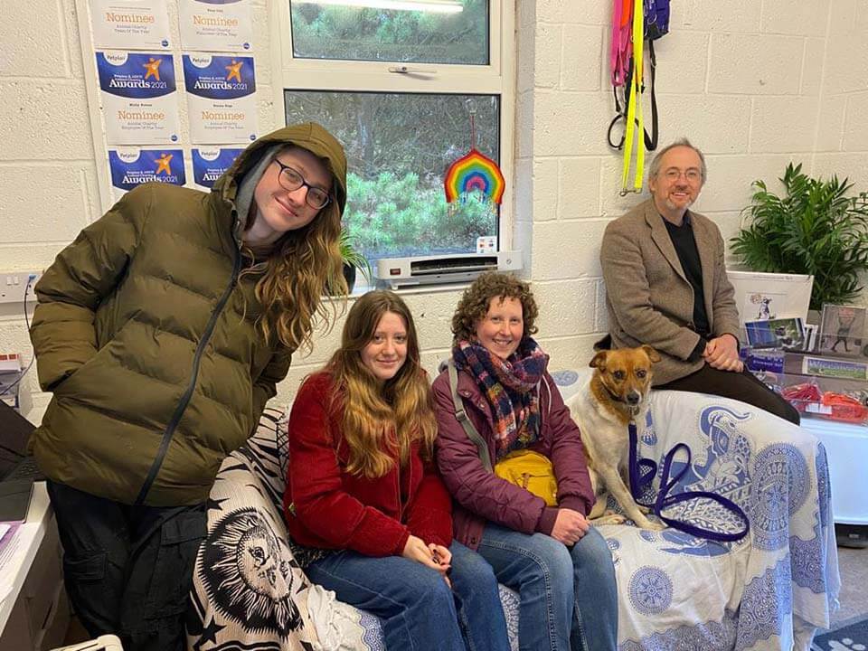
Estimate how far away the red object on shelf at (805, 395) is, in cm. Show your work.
Opposite edges: (782, 394), (822, 394)
Real span ≈ 15.5 cm
Apparent span = 822 - 782 = 40 px
Focal length ≈ 640 px
Distance = focal length × real span / apparent span = 640 × 15.5 / 40 = 248.0 cm
